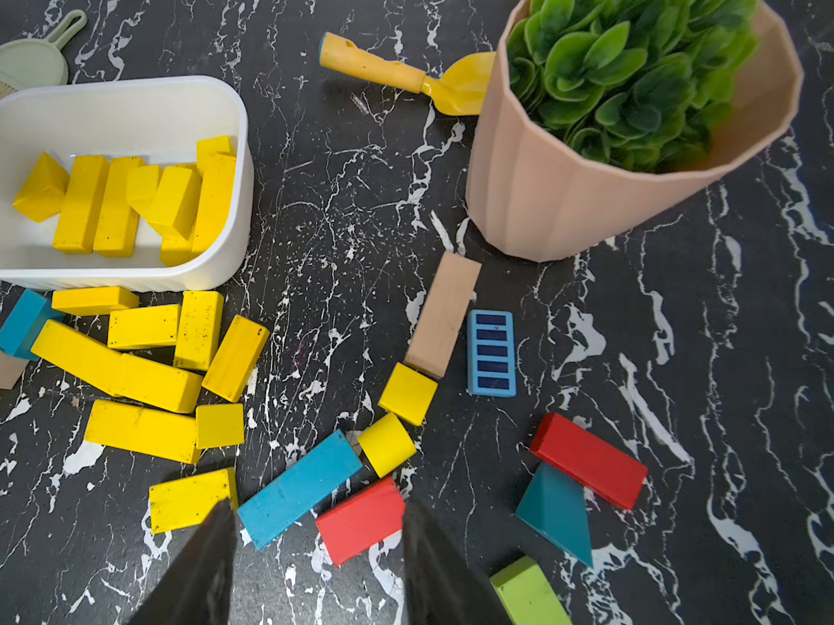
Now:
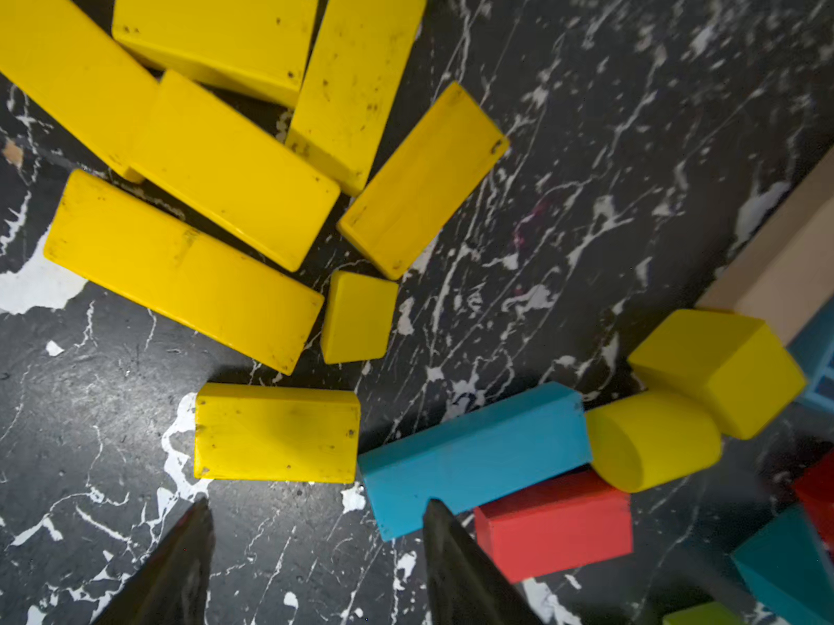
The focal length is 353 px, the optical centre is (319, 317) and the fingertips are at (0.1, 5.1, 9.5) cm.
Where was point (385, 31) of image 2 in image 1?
[204, 308]
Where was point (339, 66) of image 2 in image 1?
[189, 326]
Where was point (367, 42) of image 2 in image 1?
[198, 314]
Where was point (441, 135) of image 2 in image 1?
[235, 337]
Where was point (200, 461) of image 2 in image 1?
[154, 522]
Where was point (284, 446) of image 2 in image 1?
[193, 502]
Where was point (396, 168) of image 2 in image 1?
[220, 355]
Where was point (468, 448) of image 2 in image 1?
[288, 477]
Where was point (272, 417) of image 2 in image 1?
[185, 488]
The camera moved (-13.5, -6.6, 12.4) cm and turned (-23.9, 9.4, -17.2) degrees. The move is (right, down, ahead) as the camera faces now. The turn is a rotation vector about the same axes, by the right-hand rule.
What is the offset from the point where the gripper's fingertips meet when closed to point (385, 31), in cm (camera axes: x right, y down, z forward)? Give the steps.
Same point in image 1: (204, 308)
Lens distortion: small
Corrected for the turn = (204, 308) rotated by (23.9, -9.4, 17.2) degrees = (150, 91)
Parallax in x = 150 - 385 = -235 px
Pixels from centre = 150 - 319 = -169 px
Depth = (focal length * move right - pixels from centre * move ahead) / parallax = (353 * (-13.5) - (-169) * 12.4) / (-235) = (-4765.5 - (-2095.6)) / (-235) = -2669.9 / (-235) = 11.4 cm
Right of the camera ~ 2.1 cm
Down from the camera ~ -8.7 cm
From the fingertips = (right, down, depth) - fingertips = (2.1, -8.7, 11.4) - (0.1, 5.1, 9.5) = (2.0, -13.8, 1.9) cm
Between the fingers? no
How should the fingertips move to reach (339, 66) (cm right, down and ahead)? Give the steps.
Same point in image 1: (189, 326)
Lens distortion: small
Corrected for the turn = (189, 326) rotated by (23.9, -9.4, 17.2) degrees = (128, 108)
Parallax in x = 128 - 339 = -211 px
Pixels from centre = 128 - 319 = -191 px
Depth = (focal length * move right - pixels from centre * move ahead) / parallax = (353 * (-13.5) - (-191) * 12.4) / (-211) = (-4765.5 - (-2368.4)) / (-211) = -2397.1 / (-211) = 11.4 cm
Right of the camera ~ 0.7 cm
Down from the camera ~ -7.6 cm
From the fingertips = (right, down, depth) - fingertips = (0.7, -7.6, 11.4) - (0.1, 5.1, 9.5) = (0.6, -12.7, 1.9) cm
Between the fingers? no
